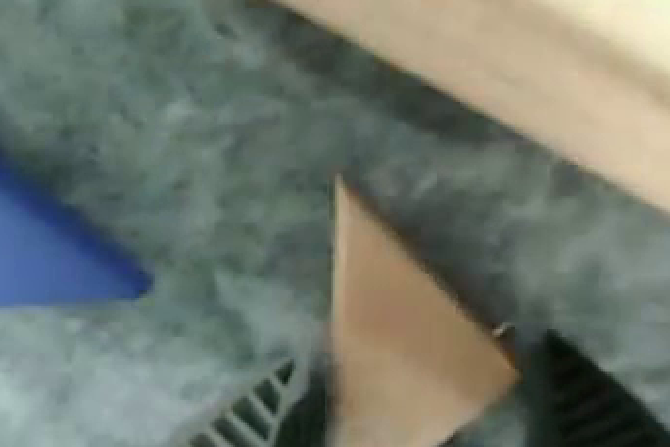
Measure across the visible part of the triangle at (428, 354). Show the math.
Physical span: about 2.3 cm
Edge pixels: (331, 351), (511, 358)
Span in pixels = sqrt((511 - 331)^2 + (358 - 351)^2) = 180 px
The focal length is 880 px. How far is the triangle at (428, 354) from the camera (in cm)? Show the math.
Depth = focal length * physical span / span in pixels = 880 * 2.3 / 180 = 11.2 cm
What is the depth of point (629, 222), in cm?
11.5
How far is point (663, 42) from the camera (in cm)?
10.3
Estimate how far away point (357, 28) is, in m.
0.097
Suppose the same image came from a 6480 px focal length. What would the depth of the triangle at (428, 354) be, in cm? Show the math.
Depth = focal length * physical span / span in pixels = 6480 * 2.3 / 180 = 82.8 cm
